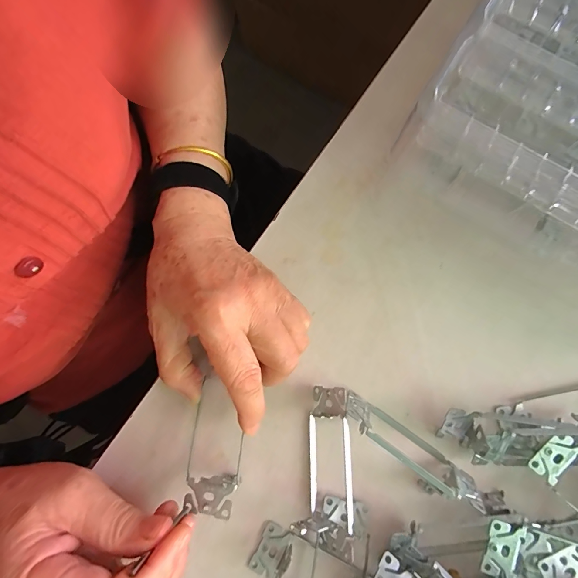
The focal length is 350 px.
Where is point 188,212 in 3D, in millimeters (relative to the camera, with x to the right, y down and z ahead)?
(-72, -55, 248)

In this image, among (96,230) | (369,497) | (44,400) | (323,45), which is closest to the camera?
(96,230)

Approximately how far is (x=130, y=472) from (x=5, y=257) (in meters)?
0.169

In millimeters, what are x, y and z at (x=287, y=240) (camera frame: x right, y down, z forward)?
(-1, -40, 289)

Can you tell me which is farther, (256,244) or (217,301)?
(256,244)

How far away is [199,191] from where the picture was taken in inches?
10.09

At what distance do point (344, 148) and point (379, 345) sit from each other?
180 mm

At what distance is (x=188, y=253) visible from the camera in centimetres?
22.9

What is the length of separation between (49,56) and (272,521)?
0.297m

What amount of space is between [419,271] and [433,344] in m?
0.057

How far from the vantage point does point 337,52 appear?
3.145ft

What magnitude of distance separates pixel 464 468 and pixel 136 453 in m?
0.239

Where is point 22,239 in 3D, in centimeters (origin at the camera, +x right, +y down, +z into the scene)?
(-13.2, -2.4, 17.1)

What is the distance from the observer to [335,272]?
0.919ft

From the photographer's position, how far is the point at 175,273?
0.226 m

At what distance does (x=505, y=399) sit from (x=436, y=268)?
110 mm

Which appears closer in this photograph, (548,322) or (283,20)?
(548,322)

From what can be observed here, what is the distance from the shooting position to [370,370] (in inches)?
10.40

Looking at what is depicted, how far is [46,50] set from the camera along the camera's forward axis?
5.80 inches

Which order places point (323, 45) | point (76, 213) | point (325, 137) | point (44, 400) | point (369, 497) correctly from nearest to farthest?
point (76, 213)
point (369, 497)
point (44, 400)
point (323, 45)
point (325, 137)

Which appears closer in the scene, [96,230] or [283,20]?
[96,230]

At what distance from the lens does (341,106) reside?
3.498 feet

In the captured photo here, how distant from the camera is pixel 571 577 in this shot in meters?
0.212
